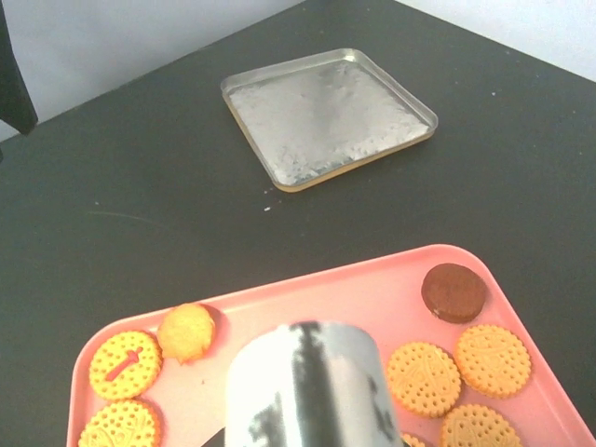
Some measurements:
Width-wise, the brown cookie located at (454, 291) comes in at 4.3 centimetres.
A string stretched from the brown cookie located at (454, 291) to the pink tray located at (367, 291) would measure 6.3 centimetres.
